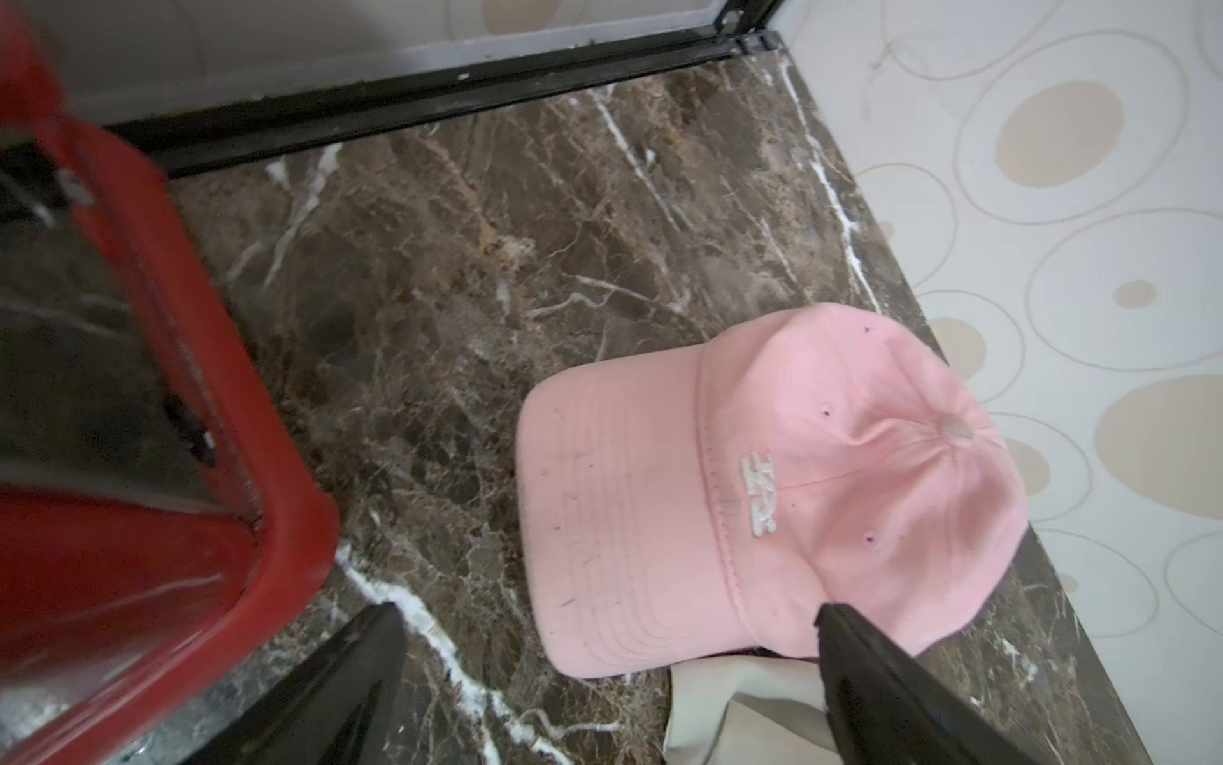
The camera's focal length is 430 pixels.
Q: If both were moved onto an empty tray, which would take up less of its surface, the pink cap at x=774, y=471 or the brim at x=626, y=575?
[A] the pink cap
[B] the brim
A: [B] the brim
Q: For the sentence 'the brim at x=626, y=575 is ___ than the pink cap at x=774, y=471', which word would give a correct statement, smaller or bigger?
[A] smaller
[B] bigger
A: [A] smaller
